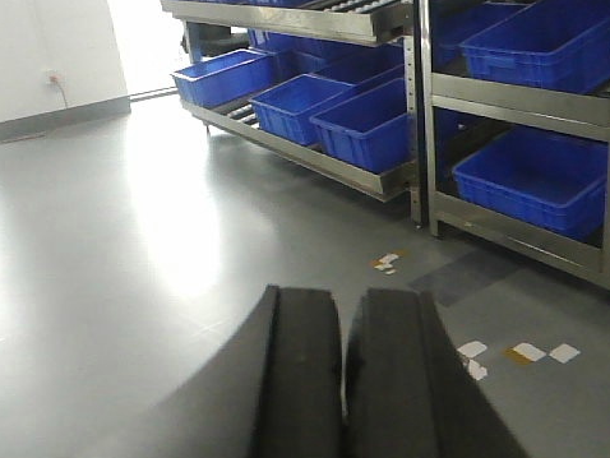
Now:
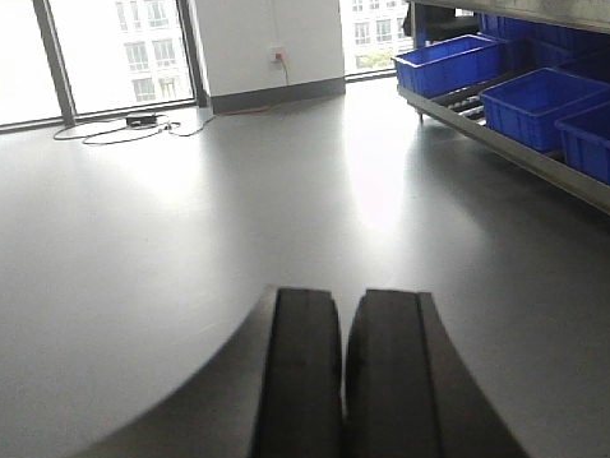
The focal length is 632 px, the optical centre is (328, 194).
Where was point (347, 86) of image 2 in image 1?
[132, 105]
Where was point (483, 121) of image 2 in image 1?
[256, 125]
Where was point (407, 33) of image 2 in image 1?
[185, 51]
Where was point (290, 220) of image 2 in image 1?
[78, 234]
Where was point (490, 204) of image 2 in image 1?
[269, 197]
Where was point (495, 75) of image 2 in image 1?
[267, 84]
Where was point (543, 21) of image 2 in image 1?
[289, 33]
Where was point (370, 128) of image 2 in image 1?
[157, 142]
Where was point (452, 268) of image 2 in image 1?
[235, 254]
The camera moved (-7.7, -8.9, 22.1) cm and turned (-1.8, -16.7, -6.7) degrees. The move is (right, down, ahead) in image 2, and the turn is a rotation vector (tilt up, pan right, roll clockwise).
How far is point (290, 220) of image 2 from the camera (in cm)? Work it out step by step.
In image 1: (78, 234)
Lens distortion: small
Corrected for the turn = (78, 234) rotated by (1.8, 16.7, 6.7) degrees = (272, 195)
Disparity in y = 195 − 220 = -25 px
Pixels from centre = 195 − 194 = 1 px
Depth = (focal length × move down − pixels from centre × move ahead) ÷ disparity = (632 × (-8.9) − 1 × 22.1) ÷ (-25) = (-5624.8 − 22.1) ÷ (-25) = -5646.9 ÷ (-25) = 225.9 cm
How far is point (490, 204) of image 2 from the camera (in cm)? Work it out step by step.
In image 1: (269, 197)
Lens distortion: small
Corrected for the turn = (269, 197) rotated by (1.8, 16.7, 6.7) degrees = (456, 181)
Disparity in x = 456 − 490 = -34 px
Pixels from centre = 456 − 328 = 128 px
Depth = (focal length × move right − pixels from centre × move ahead) ÷ disparity = (632 × (-7.7) − 128 × 22.1) ÷ (-34) = (-4866.4 − 2828.8) ÷ (-34) = -7695.2 ÷ (-34) = 226.3 cm
